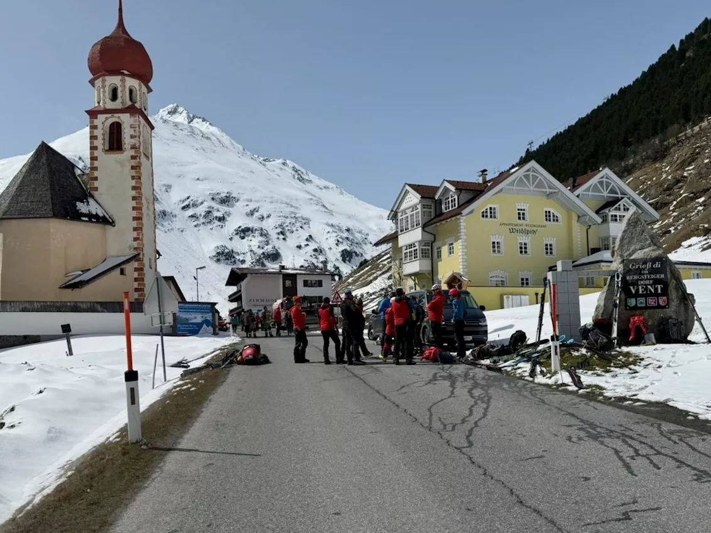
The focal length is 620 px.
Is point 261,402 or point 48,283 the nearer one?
point 261,402

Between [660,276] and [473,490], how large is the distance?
10.5m

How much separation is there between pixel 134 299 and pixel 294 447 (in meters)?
32.6

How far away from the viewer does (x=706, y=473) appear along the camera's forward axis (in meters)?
5.30

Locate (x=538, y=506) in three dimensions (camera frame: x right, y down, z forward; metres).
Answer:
(1.35, 1.77, 4.66)

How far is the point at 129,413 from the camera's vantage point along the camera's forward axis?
7.37 meters

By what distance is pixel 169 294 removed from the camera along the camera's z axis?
12899mm

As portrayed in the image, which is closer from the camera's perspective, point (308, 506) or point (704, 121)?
point (308, 506)

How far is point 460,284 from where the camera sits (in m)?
30.3

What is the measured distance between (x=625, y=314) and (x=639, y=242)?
174 cm

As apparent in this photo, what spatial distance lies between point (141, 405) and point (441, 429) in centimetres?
577

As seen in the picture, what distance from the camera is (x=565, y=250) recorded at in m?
45.2

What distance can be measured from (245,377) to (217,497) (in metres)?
8.77

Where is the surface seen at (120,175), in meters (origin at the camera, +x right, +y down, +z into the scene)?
(-15.02, -5.79, 39.27)

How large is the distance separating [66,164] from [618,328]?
1424 inches

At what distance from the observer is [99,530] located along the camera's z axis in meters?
4.61

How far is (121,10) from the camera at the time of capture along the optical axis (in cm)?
4280

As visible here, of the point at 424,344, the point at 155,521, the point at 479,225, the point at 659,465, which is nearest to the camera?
the point at 155,521

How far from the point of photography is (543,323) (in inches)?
824

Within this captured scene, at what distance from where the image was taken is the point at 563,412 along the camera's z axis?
8294mm

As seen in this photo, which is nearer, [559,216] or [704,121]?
[559,216]

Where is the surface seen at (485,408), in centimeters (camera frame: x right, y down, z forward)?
(183, 201, 889)

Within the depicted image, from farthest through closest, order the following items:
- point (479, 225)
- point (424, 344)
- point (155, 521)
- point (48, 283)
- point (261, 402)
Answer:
point (479, 225) > point (48, 283) > point (424, 344) > point (261, 402) > point (155, 521)
